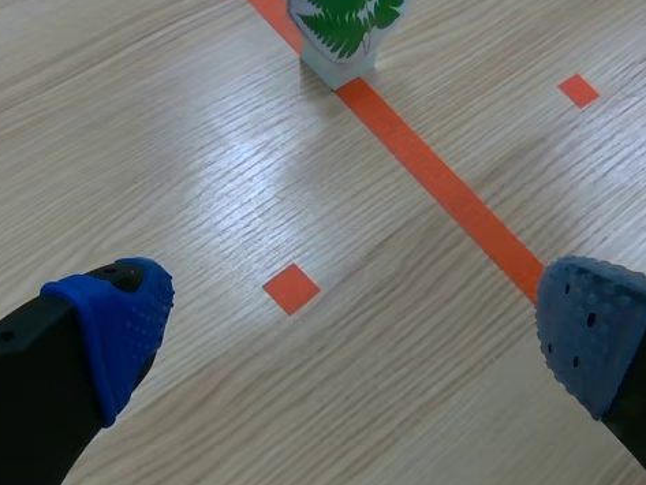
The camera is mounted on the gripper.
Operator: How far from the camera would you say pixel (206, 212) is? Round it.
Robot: About 27 cm
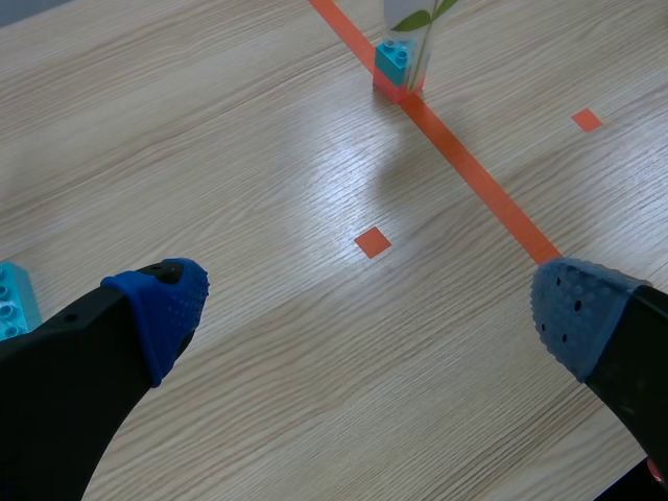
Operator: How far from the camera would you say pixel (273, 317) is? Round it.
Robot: About 29 cm
